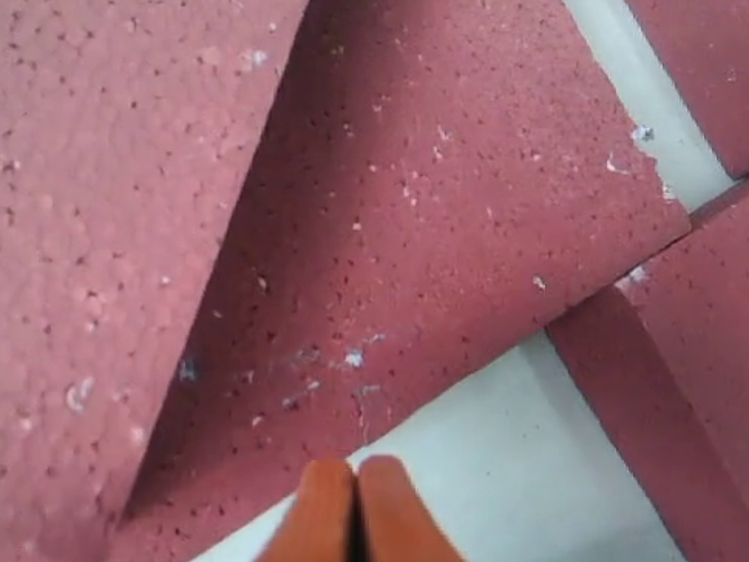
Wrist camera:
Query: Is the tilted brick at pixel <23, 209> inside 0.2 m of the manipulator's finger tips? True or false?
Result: true
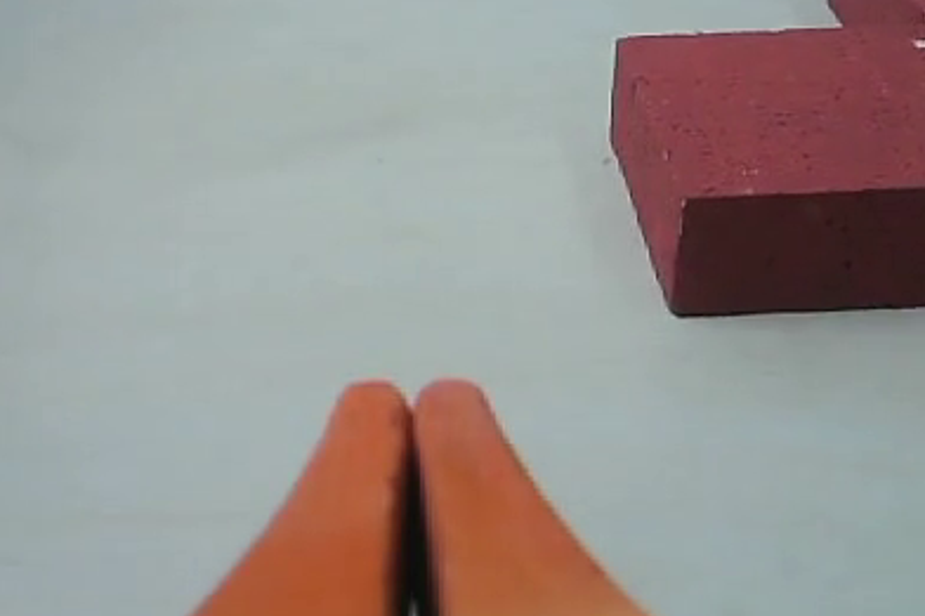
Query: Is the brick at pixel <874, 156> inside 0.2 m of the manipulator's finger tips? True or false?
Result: false
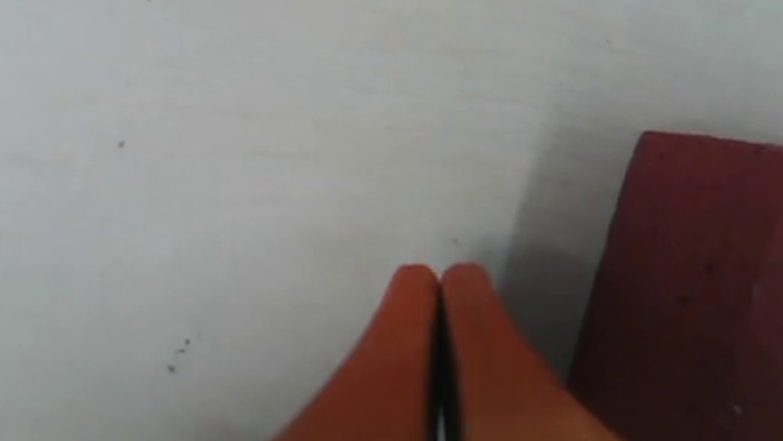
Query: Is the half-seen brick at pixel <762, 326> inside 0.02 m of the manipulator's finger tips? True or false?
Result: false
